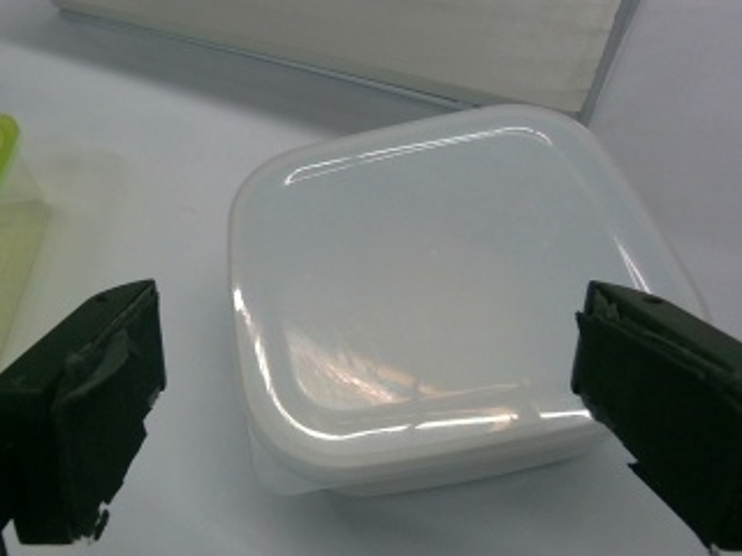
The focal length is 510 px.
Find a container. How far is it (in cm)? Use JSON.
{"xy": [425, 232], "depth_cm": 15.7}
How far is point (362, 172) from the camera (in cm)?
17.2
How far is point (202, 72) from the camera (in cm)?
33.1
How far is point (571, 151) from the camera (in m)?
0.167
